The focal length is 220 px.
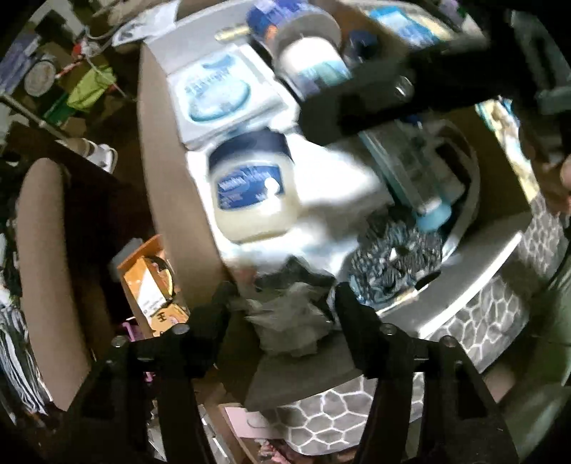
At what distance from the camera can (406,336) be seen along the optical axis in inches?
2.67

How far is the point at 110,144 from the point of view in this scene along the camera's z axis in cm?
77.3

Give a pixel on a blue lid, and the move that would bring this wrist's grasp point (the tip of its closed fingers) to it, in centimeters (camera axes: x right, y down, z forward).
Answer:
[248, 146], offset (-2.5, -9.6, 2.2)

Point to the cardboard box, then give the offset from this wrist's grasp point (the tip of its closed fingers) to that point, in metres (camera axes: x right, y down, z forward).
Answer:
[171,200], offset (-0.076, -0.055, 0.006)

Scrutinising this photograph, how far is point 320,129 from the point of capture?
6.5 centimetres

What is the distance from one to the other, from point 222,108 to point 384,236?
0.203m

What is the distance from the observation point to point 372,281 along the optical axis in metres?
0.133

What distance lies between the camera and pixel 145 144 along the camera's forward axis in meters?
0.125

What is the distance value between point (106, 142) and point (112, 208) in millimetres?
421

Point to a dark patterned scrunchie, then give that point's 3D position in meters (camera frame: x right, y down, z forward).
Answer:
[396, 257], at (0.075, 0.018, 0.132)

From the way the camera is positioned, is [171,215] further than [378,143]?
No

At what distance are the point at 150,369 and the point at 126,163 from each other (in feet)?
3.198

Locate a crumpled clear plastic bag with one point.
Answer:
(289, 321)

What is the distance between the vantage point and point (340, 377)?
3.24 inches

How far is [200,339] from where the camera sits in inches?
2.92

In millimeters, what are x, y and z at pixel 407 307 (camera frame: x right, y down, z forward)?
(79, 49, 118)

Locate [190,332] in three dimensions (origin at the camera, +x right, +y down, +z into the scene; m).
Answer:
(-0.037, 0.041, 0.076)

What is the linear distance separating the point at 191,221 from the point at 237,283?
0.059 m

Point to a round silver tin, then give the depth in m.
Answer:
(460,178), 0.141 m

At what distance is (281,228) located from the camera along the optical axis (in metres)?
0.158

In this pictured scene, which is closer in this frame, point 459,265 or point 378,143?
point 459,265

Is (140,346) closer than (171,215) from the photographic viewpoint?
Yes
